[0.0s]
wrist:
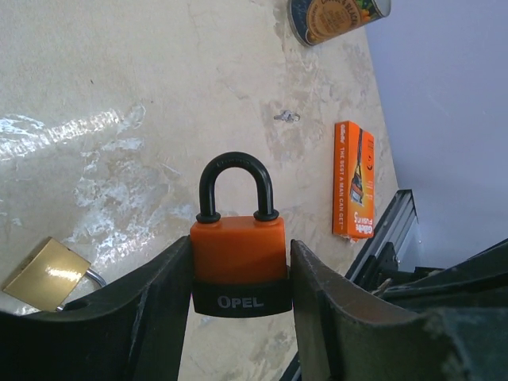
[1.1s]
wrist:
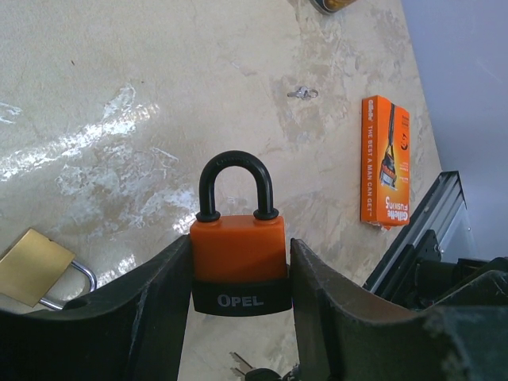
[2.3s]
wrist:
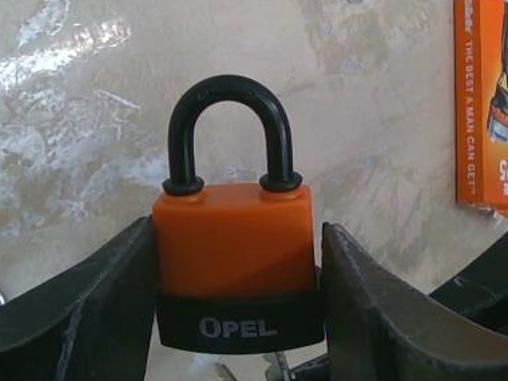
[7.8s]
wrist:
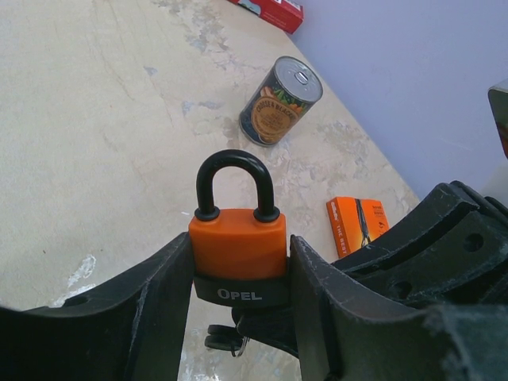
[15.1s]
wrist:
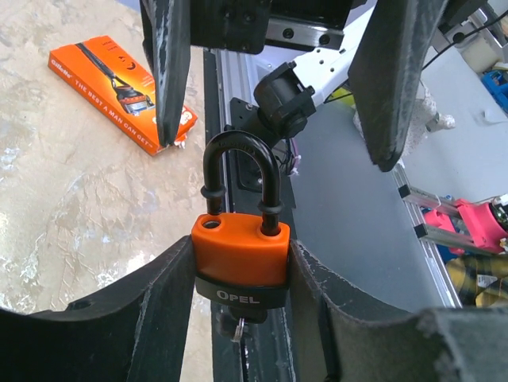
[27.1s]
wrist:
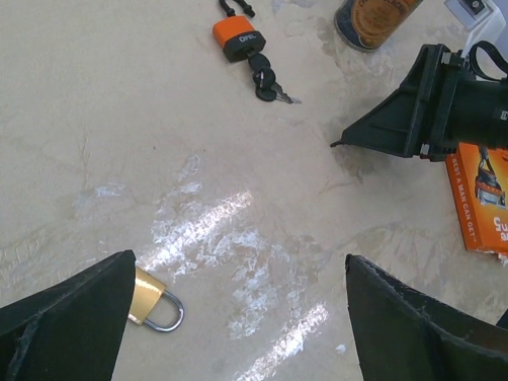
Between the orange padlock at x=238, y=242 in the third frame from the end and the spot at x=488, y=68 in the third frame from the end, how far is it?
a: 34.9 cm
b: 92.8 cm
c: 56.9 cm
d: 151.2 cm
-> c: 56.9 cm
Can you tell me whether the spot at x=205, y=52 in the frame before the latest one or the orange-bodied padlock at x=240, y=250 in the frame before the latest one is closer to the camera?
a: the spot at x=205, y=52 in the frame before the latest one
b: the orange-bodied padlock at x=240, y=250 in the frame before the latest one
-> b: the orange-bodied padlock at x=240, y=250 in the frame before the latest one
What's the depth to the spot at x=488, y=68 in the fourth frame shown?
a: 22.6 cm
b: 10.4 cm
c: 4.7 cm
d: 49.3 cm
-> d: 49.3 cm
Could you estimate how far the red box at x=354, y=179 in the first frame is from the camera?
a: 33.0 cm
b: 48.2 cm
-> b: 48.2 cm
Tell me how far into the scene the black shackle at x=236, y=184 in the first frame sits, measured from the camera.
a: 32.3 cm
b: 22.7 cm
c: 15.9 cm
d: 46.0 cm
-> a: 32.3 cm
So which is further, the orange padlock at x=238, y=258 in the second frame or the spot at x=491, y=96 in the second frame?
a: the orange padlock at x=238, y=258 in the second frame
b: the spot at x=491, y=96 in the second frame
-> b: the spot at x=491, y=96 in the second frame
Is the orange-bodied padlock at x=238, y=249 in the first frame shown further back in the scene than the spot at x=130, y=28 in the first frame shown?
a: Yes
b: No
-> b: No
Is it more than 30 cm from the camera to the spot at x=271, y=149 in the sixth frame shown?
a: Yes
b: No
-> a: Yes
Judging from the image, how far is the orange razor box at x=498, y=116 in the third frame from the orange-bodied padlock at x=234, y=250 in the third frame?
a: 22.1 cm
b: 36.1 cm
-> b: 36.1 cm
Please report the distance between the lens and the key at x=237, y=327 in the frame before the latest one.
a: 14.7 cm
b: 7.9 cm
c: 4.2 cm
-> a: 14.7 cm
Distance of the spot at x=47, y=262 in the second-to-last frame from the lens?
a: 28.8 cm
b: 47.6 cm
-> a: 28.8 cm
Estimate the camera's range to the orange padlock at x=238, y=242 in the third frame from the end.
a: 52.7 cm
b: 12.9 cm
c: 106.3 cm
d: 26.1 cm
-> b: 12.9 cm
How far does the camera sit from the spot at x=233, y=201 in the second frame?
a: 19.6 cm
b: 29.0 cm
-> b: 29.0 cm
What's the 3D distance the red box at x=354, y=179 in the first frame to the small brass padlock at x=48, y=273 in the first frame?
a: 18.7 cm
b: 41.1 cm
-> b: 41.1 cm
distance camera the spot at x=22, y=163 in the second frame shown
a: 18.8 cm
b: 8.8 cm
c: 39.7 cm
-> a: 18.8 cm
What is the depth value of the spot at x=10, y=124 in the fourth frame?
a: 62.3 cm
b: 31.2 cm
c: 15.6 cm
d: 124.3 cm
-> b: 31.2 cm
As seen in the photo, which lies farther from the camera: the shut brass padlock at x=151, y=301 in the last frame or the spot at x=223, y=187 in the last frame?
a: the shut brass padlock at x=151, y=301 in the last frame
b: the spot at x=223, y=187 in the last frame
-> b: the spot at x=223, y=187 in the last frame
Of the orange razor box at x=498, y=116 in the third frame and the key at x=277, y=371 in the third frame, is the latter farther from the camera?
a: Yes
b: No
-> b: No
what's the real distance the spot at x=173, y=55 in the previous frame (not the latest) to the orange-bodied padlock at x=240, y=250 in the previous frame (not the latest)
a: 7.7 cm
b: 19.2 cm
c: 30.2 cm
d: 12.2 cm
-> a: 7.7 cm
